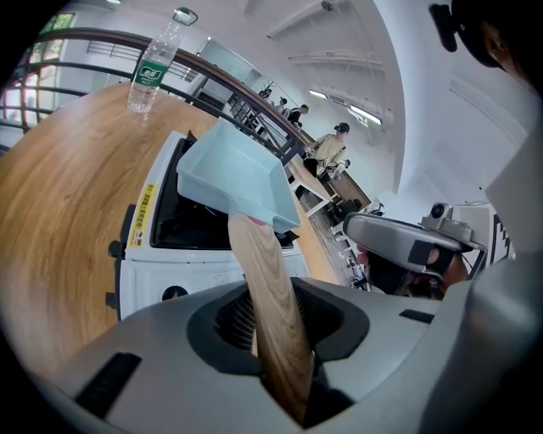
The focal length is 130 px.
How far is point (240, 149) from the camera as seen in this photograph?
8.65 inches

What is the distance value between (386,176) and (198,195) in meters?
4.676

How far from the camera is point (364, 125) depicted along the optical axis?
326.1 centimetres

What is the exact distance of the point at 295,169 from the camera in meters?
1.202

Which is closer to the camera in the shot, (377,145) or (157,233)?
(157,233)

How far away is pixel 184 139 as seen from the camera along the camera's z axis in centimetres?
19.4

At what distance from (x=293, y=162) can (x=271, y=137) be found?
40.2 centimetres

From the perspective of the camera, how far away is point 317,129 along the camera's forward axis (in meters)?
4.362

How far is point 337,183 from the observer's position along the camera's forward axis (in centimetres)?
403.9

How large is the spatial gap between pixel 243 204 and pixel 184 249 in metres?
0.074

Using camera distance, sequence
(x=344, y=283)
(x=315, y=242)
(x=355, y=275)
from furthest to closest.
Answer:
(x=355, y=275) > (x=344, y=283) > (x=315, y=242)

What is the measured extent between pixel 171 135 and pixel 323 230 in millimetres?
3211

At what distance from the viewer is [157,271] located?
81mm

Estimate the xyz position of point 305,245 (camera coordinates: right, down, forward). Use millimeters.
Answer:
(123, 108, 449)

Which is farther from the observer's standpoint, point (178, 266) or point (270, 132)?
point (270, 132)

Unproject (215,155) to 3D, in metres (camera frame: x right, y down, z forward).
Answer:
(-0.084, -0.090, 0.171)

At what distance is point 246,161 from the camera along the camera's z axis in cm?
22.2
